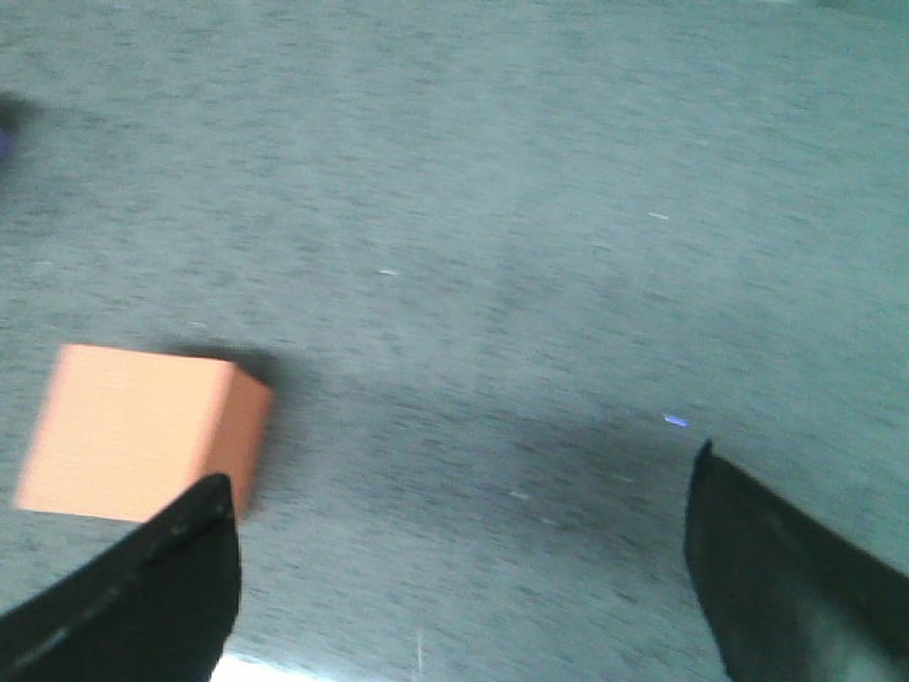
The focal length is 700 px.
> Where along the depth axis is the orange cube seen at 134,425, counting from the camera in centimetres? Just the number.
25.0
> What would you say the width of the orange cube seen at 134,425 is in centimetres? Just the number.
5.8
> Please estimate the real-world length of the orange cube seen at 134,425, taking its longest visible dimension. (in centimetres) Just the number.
8.3
